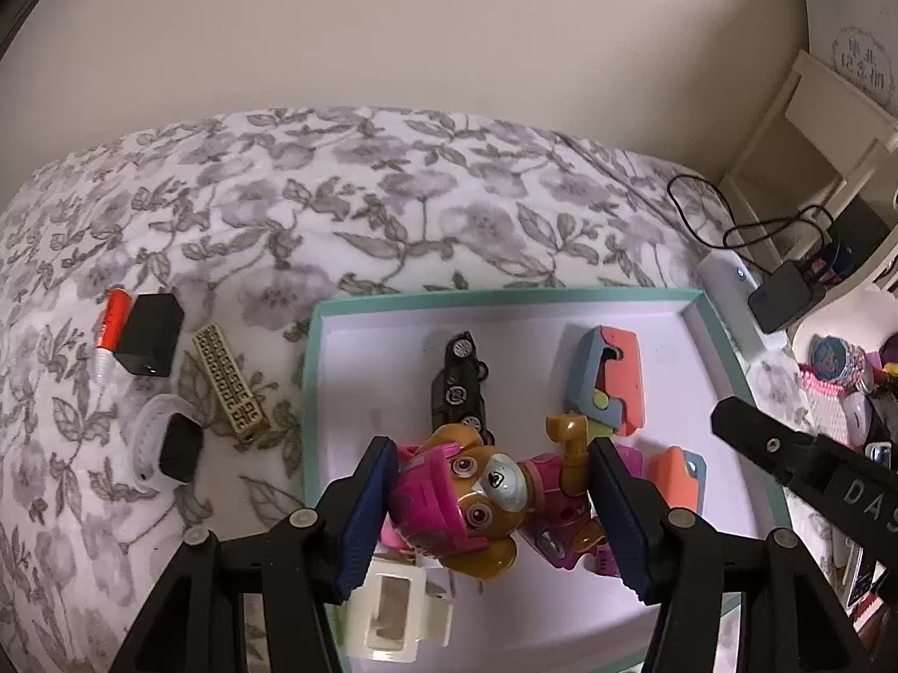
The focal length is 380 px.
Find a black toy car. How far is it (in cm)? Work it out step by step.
Position in the image: (459, 380)
Endpoints: (430, 390), (481, 387)
Span in pixels = sqrt((481 - 430)^2 + (390 - 387)^2) = 51 px
Physical span ≈ 2.7 cm
Depth = focal length * physical span / span in pixels = 380 * 2.7 / 51 = 20.1 cm
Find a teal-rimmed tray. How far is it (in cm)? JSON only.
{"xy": [503, 296], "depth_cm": 23.9}
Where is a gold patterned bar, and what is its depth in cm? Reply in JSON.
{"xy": [230, 380], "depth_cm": 18.5}
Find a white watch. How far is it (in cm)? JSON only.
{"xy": [168, 448], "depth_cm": 14.4}
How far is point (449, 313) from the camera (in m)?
0.238
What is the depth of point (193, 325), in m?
0.209
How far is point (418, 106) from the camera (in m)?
0.402
